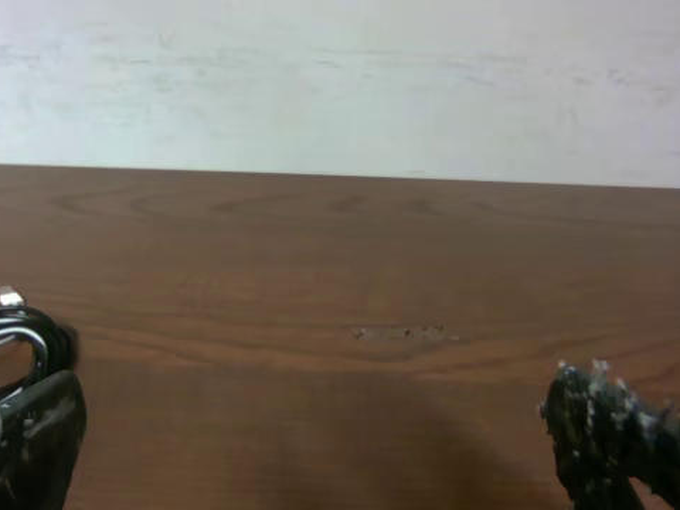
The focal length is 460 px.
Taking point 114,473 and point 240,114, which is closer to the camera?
point 114,473

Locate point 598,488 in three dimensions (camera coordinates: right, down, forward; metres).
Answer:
(0.043, 0.039, 0.079)

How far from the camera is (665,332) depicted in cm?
37.4

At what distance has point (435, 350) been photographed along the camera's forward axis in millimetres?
342

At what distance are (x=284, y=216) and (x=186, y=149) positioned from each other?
18.2 cm

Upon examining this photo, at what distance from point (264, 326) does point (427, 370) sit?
4.92 inches

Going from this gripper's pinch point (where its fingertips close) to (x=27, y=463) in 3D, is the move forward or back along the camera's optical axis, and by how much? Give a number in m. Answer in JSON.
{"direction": "back", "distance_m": 0.020}

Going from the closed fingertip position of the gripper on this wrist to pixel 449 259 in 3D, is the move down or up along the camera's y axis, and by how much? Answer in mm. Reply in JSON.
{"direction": "up", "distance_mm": 30}

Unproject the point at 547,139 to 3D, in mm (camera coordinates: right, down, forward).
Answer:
(254, -142, 582)

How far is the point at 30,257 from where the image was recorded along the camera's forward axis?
416 mm

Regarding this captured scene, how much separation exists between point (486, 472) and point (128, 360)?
0.795 feet

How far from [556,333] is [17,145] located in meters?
0.665

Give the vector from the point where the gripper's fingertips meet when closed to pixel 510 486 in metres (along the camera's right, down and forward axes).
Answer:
(0.100, 0.092, 0.162)

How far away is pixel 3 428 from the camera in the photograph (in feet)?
0.232

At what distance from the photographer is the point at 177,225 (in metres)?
0.477

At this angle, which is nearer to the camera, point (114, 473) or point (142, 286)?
point (114, 473)

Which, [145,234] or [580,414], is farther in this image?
[145,234]

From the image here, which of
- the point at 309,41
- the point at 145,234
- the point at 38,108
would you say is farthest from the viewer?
the point at 38,108

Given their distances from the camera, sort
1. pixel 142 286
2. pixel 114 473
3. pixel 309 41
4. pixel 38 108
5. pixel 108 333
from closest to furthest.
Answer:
pixel 114 473 < pixel 108 333 < pixel 142 286 < pixel 309 41 < pixel 38 108

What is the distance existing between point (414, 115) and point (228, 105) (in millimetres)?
226

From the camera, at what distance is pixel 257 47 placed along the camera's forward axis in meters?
0.518

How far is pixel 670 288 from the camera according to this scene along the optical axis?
42.7cm

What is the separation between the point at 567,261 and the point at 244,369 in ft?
1.064

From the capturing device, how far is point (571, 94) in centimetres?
55.5

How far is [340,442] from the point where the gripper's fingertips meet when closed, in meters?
0.194

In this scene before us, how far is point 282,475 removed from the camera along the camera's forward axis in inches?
9.96

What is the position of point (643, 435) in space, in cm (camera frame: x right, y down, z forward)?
(4.4, 2.6, 7.0)
